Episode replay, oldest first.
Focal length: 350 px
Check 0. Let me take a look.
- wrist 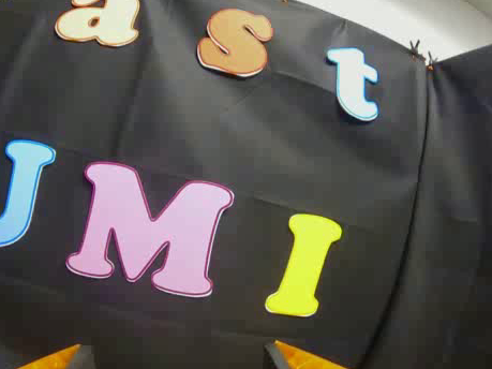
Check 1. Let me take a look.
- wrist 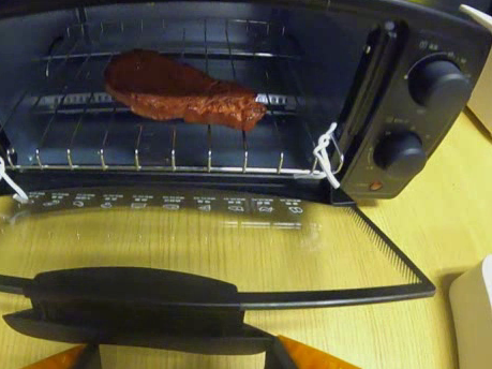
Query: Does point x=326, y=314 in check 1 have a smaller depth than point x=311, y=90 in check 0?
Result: Yes
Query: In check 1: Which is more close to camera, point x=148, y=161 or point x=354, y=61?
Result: Point x=354, y=61
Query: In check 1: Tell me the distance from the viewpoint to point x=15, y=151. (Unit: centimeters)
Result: 23.0 cm
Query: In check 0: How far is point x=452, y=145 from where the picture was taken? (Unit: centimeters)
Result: 106.3 cm
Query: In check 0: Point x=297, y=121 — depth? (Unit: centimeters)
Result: 95.4 cm
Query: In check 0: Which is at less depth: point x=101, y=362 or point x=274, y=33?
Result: Point x=101, y=362
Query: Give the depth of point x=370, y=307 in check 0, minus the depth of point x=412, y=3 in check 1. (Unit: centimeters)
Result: 79.5 cm
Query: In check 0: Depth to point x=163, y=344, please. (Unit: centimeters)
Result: 73.8 cm
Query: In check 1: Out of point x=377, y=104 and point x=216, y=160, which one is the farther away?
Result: Point x=216, y=160
